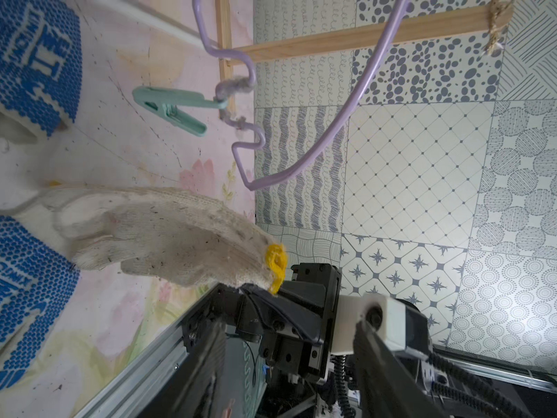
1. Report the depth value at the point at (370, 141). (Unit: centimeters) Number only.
64.1
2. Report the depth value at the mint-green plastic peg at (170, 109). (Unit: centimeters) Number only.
19.7
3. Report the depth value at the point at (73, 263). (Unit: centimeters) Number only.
25.9
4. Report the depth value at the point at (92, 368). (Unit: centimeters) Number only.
30.4
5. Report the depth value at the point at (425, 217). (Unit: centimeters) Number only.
63.5
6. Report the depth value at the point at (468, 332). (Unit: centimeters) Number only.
67.3
